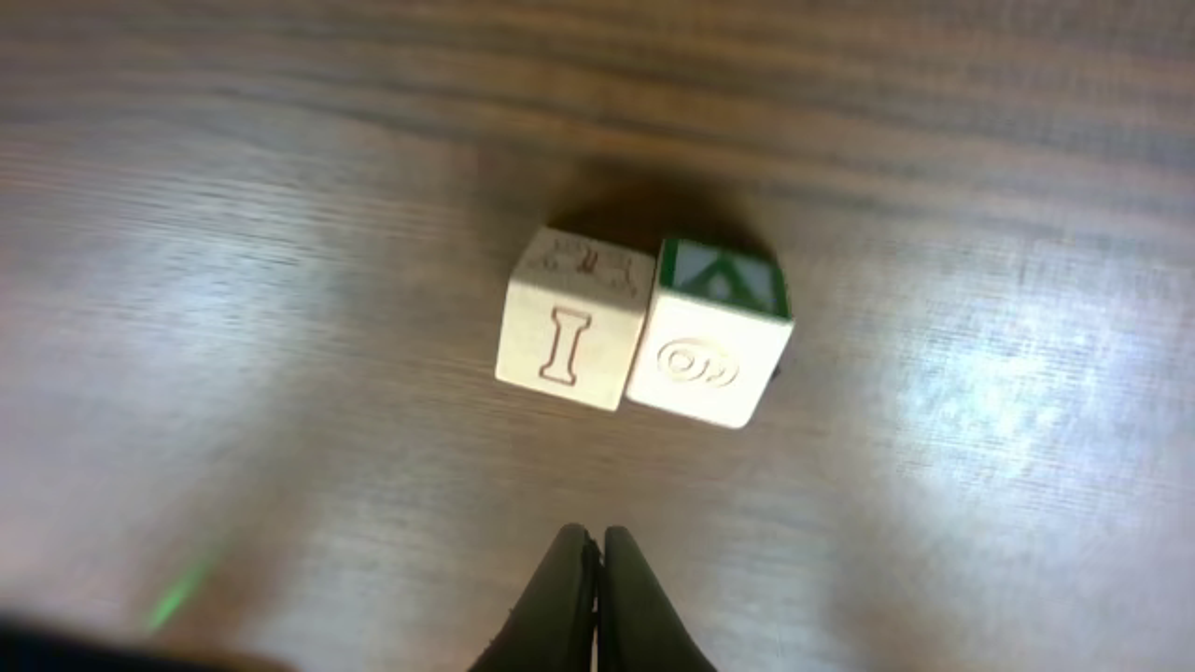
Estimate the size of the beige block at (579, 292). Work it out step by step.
Actual span ≈ 4.0 cm
Edges: (552, 392), (594, 239)
Span in the image = √((594 - 552)² + (392 - 239)²) = 159 px
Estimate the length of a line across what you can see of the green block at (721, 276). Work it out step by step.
Actual span ≈ 2.9 cm
Edges: (661, 261), (786, 293)
Span in the image = √((786 - 661)² + (293 - 261)²) = 129 px
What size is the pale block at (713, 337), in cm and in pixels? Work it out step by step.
Actual span ≈ 4.0 cm
Edges: (693, 417), (736, 255)
Span in the image = √((736 - 693)² + (417 - 255)²) = 168 px
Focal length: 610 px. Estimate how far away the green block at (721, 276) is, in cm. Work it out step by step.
Depth = focal length × actual span / span in the image = 610 × 2.9 / 129 = 13.7 cm
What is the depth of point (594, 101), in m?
0.137
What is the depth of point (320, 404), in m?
0.209
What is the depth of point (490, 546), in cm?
23.5
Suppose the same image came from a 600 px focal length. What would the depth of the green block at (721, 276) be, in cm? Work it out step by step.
Depth = focal length × actual span / span in the image = 600 × 2.9 / 129 = 13.5 cm
